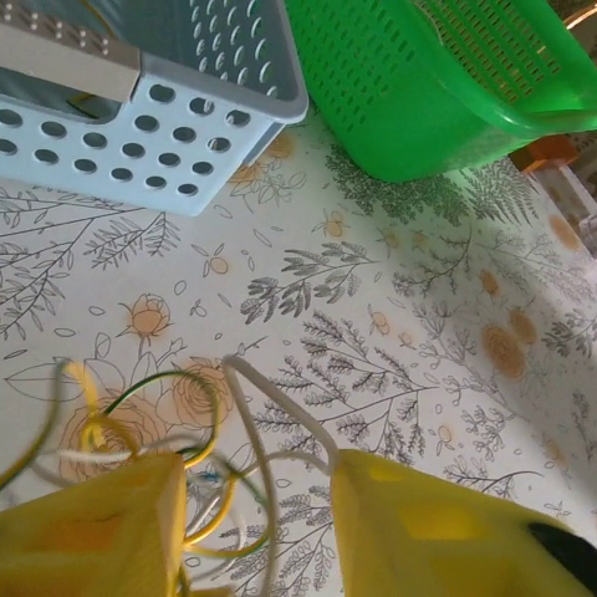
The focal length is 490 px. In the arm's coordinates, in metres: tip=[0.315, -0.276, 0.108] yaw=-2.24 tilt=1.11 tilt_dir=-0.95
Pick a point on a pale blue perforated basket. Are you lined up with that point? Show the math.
Pale blue perforated basket: at (218, 90)
Where the gripper would land, going straight down: (127, 536)
Error right in the image ≈ -0.012 m (measured in the arm's xy plane; from this camera angle, the point appears right of the landing spot)
Error up in the image ≈ 0.120 m
Image right, in the arm's axes = (cos(yaw), sin(yaw)) = (cos(-2.24), sin(-2.24)) = (-0.620, -0.784)
Image up, in the arm's axes = (-sin(yaw), cos(yaw)) = (0.784, -0.620)
Move = error right × image right + error up × image up = -0.012 × (-0.620, -0.784) + 0.120 × (0.784, -0.620) = (0.102, -0.065) m
New position = tip + move = (0.315, -0.276) + (0.102, -0.065) = (0.417, -0.341) m
Distance to move = √(0.102² + (-0.065)²) = 0.121 m
Lined up (within 0.02 m)? 0.121 ≥ 0.02, so no
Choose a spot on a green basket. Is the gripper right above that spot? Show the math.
Green basket: at (428, 87)
Where the gripper would land, going straight down: (127, 536)
Error right in the image ≈ 0.107 m
Error up in the image ≈ 0.207 m
Image right, in the arm's axes = (cos(yaw), sin(yaw)) = (cos(-2.24), sin(-2.24)) = (-0.620, -0.784)
Image up, in the arm's axes = (-sin(yaw), cos(yaw)) = (0.784, -0.620)
Move = error right × image right + error up × image up = 0.107 × (-0.620, -0.784) + 0.207 × (0.784, -0.620) = (0.096, -0.212) m
New position = tip + move = (0.315, -0.276) + (0.096, -0.212) = (0.411, -0.488) m
Distance to move = √(0.096² + (-0.212)²) = 0.233 m
Lined up (within 0.02 m)? 0.233 ≥ 0.02, so no
